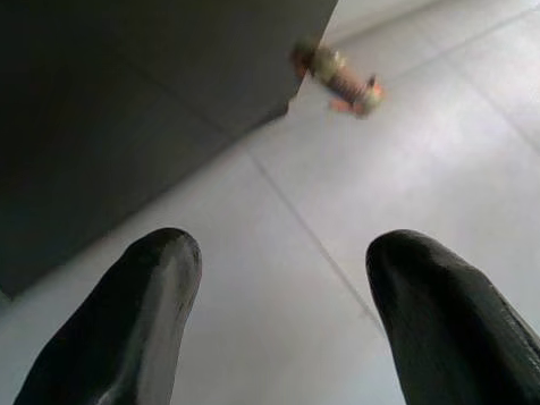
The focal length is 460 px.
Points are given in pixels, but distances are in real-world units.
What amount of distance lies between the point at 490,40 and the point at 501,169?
346mm

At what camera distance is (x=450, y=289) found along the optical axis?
75mm

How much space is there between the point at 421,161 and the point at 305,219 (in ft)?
0.887

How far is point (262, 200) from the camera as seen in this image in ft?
2.651

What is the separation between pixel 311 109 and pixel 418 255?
0.843m

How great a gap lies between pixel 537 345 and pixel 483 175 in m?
0.932

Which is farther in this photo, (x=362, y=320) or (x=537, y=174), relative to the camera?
(x=537, y=174)

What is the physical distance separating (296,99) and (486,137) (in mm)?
395

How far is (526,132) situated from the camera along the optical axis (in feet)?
3.205

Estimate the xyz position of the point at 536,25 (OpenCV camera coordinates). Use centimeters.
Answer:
(63.3, -42.2, 112.5)

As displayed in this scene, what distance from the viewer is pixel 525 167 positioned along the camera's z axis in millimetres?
939

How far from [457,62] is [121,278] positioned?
1.096 m

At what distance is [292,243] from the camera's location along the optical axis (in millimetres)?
783

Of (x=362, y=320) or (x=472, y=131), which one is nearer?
(x=362, y=320)

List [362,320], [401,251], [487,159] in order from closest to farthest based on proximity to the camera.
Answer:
[401,251]
[362,320]
[487,159]

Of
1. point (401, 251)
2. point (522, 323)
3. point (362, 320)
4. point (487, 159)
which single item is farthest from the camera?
point (487, 159)

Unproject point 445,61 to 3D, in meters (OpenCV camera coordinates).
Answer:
(0.382, -0.308, 1.023)

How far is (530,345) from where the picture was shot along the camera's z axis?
0.064 m

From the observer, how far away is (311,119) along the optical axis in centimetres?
89.6

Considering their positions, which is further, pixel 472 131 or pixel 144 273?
pixel 472 131

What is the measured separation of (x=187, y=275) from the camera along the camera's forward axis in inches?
3.67

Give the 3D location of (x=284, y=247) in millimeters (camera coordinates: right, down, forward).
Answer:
(23, 77, 776)

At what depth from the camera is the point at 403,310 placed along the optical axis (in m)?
0.088
